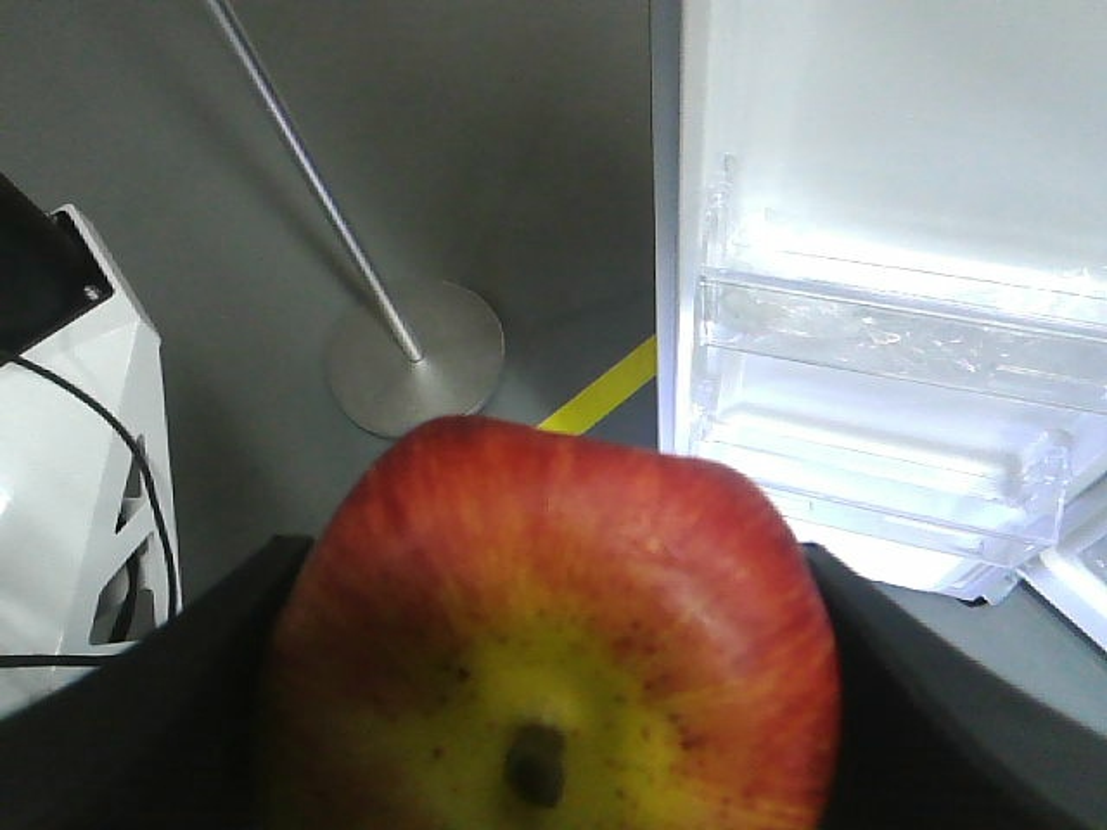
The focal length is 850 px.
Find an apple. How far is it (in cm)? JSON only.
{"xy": [554, 642], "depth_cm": 8.7}
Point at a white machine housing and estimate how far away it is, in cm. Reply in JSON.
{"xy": [78, 469], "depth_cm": 56.9}
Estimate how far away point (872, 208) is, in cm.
47.7
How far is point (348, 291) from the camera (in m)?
1.412
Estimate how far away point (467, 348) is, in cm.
129.9
